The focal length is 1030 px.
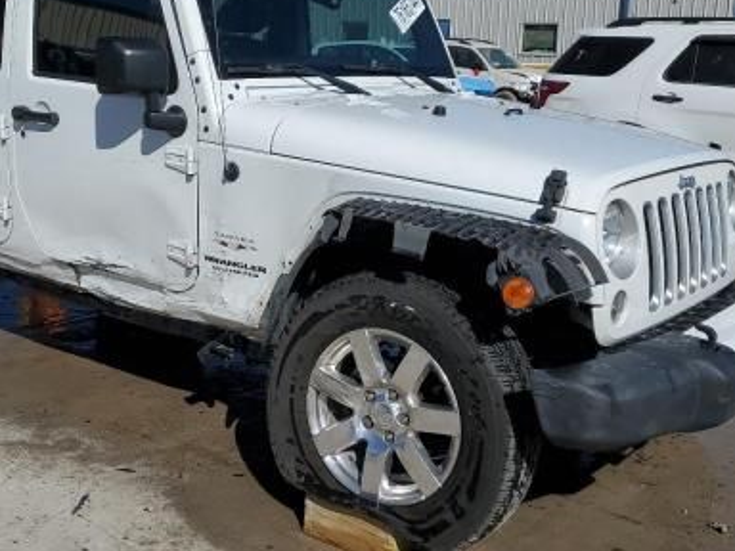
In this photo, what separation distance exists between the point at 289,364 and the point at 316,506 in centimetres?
50

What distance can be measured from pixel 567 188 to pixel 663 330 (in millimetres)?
668

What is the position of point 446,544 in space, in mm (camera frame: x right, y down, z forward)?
(247, 842, 3271)

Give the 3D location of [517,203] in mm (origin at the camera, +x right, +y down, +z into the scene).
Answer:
(459, -221, 3182)

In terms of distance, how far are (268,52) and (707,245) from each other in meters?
1.81

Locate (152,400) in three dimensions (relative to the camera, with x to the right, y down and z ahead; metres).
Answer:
(-1.02, 0.60, 4.85)

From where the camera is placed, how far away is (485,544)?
3.65 meters

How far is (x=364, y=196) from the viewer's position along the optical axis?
3404 millimetres

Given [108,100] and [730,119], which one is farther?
[730,119]

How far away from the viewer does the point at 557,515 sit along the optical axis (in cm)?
390

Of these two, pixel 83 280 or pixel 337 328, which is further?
pixel 83 280

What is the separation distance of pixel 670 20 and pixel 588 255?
8.26m

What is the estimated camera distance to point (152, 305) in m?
4.10

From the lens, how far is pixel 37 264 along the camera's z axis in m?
4.54

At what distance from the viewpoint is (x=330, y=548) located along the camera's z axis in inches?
139

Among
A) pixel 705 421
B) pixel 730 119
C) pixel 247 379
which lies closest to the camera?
pixel 705 421

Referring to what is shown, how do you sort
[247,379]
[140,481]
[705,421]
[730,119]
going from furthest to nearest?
[730,119]
[247,379]
[140,481]
[705,421]

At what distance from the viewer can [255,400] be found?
16.2 feet

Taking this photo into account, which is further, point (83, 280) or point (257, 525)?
point (83, 280)

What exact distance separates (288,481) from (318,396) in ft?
1.13

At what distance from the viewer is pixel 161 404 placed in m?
4.81

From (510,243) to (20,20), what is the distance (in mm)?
2574

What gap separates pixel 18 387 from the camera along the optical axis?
4.95 metres
